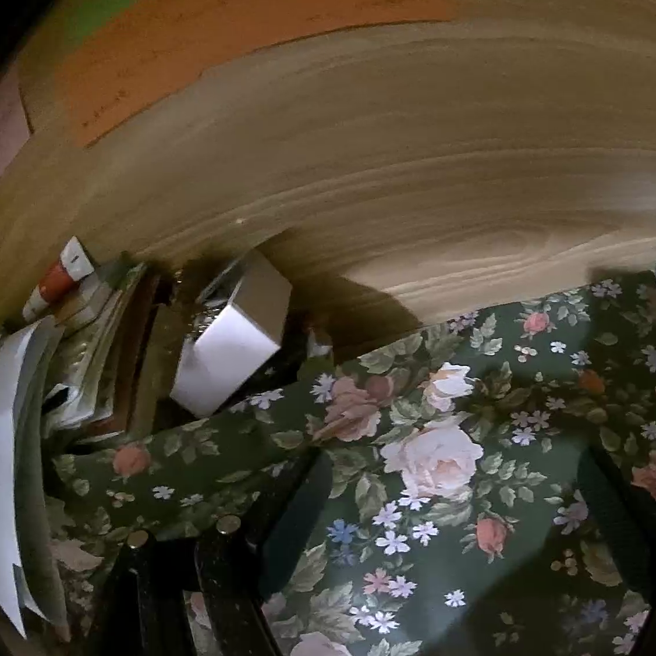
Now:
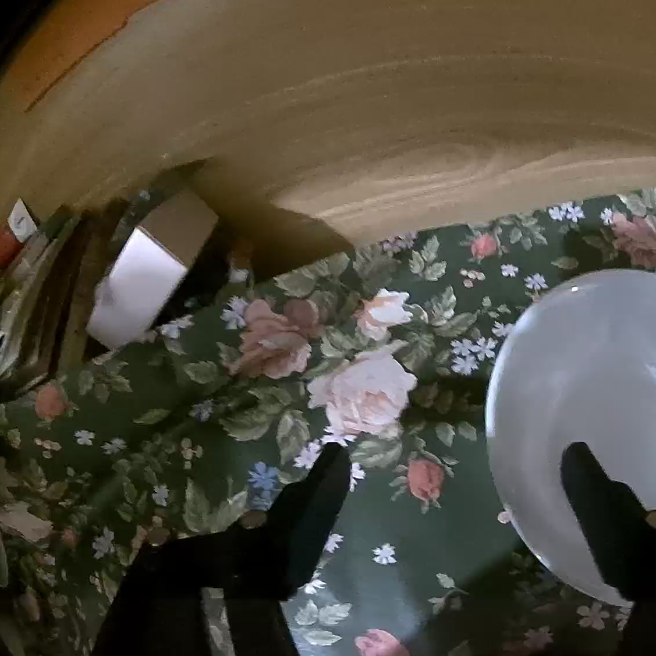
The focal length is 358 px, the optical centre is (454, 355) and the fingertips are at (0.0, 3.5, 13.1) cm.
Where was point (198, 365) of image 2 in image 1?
[286, 433]
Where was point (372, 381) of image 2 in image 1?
[443, 449]
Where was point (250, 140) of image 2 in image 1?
[328, 217]
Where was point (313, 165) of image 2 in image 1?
[387, 244]
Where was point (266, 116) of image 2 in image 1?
[346, 195]
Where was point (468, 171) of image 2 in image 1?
[525, 254]
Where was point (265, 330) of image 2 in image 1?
[347, 403]
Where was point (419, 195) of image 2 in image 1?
[481, 275]
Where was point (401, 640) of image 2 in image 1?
out of view
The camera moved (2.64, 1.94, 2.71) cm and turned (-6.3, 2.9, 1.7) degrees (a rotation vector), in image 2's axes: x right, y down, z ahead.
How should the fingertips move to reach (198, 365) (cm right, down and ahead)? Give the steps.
Same point in image 1: (286, 433)
Lens distortion: too large to triangulate
Depth by eye ≈ 13.3 cm
Right of the camera ≈ -11.7 cm
Down from the camera ≈ 0.5 cm
Offset = (right, down, depth) - fingertips = (-11.7, 0.5, 13.3) - (0.0, 3.5, 13.1) = (-11.7, -3.0, 0.2) cm
Would the fingertips close on that exact spot? no
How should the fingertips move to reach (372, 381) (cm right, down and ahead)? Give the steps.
Same point in image 1: (443, 449)
Lens distortion: small
Without the rotation = (443, 449) rotated by (6.3, -2.9, -1.7) degrees = (427, 409)
Shift in x = 427 - 372 = 55 px
Pixels from centre = 427 - 454 = -27 px
Depth = (focal length × move right - pixels from centre × move ahead) / shift = (358 × 2.64 - (-27) × 2.71) / 55 = (945.12 - (-73.17)) / 55 = 1018.29 / 55 = 18.5 cm
Right of the camera = (x - centre x) × depth / focal length = (372 - 454) × 18.5 / 358 = -4.2 cm
Down from the camera = (y - centre y) × depth / focal length = (381 - 355) × 18.5 / 358 = 1.3 cm
Offset = (right, down, depth) - fingertips = (-4.2, 1.3, 18.5) - (0.0, 3.5, 13.1) = (-4.2, -2.2, 5.4) cm
Would the fingertips close on that exact spot? no
